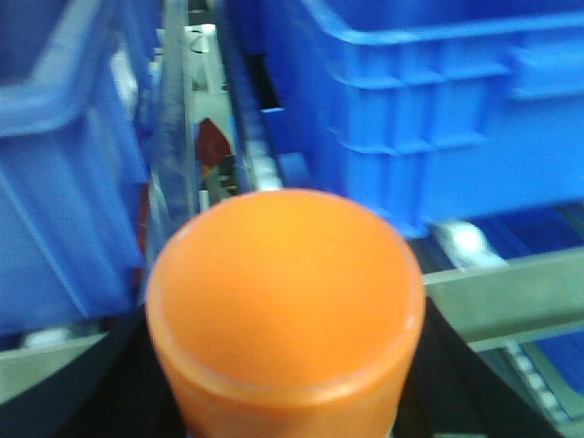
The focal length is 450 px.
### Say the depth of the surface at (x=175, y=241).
approx. 8.8cm

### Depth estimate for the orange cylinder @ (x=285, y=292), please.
approx. 7.7cm

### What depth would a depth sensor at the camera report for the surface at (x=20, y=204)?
approx. 22.2cm

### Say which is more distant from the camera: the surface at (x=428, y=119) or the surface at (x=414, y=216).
the surface at (x=414, y=216)

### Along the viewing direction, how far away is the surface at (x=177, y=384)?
approx. 7.4cm

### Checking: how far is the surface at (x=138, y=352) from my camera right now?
approx. 8.6cm

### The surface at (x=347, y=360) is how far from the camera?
approx. 6.9cm

